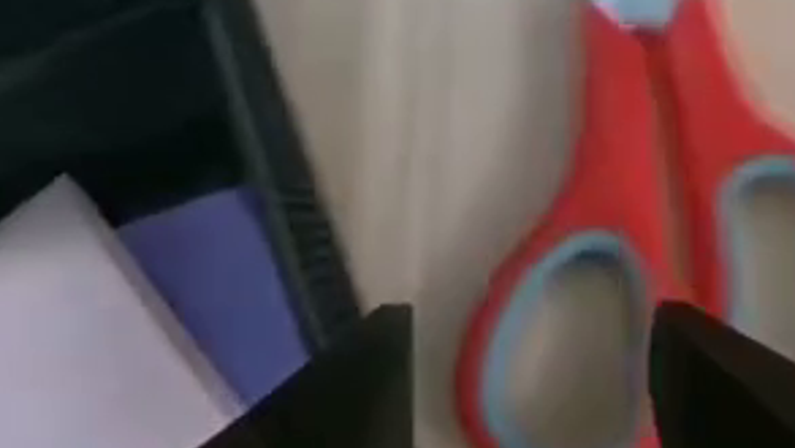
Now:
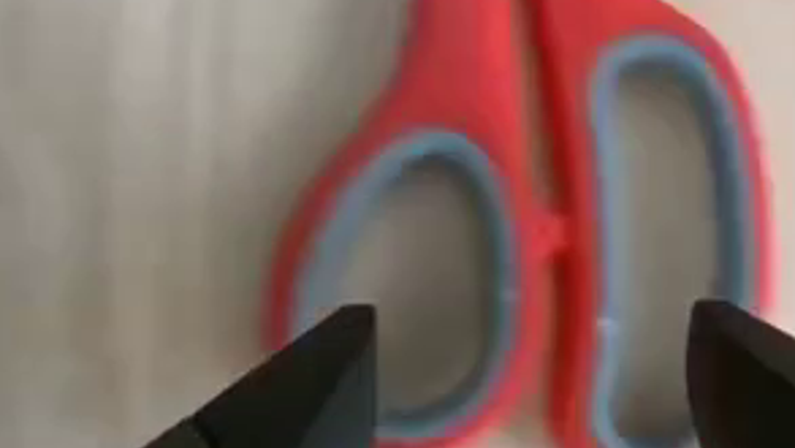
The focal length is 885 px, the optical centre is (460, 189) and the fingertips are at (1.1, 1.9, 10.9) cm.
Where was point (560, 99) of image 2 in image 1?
[697, 207]
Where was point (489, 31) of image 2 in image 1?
[637, 154]
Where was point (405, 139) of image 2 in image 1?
[569, 239]
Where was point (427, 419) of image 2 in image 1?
out of view
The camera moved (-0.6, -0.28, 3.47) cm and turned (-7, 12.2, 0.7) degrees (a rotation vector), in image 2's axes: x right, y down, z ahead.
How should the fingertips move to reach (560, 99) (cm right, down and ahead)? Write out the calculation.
In image 1: (697, 207)
Lens distortion: small
With the camera's turn undone = (697, 207) rotated by (7, -12.2, -0.7) degrees = (503, 98)
Disparity in x = 503 - 560 = -57 px
Pixels from centre = 503 - 460 = 43 px
Depth = (focal length * move right - pixels from centre * move ahead) / disparity = (885 * (-0.6) - 43 * 3.47) / (-57) = (-531 - 149.21) / (-57) = -680.21 / (-57) = 11.9 cm
Right of the camera = (x - centre x) * depth / focal length = (560 - 460) * 11.9 / 885 = 1.3 cm
Down from the camera = (y - centre y) * depth / focal length = (99 - 189) * 11.9 / 885 = -1.2 cm
From the fingertips = (right, down, depth) - fingertips = (1.3, -1.2, 11.9) - (1.1, 1.9, 10.9) = (0.2, -3.1, 1.0) cm
Would the fingertips close on that exact spot? no
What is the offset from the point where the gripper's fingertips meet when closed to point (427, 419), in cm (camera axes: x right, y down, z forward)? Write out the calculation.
In image 1: out of view, so can't triangulate
Estimated depth ≈ 12.2 cm
Right of the camera = (x - centre x) * depth / focal length = (427 - 460) * 12.2 / 885 = -0.5 cm
Down from the camera = (y - centre y) * depth / focal length = (419 - 189) * 12.2 / 885 = 3.2 cm
From the fingertips = (right, down, depth) - fingertips = (-0.5, 3.2, 12.2) - (1.1, 1.9, 10.9) = (-1.6, 1.3, 1.3) cm
Would the fingertips close on that exact spot? maybe
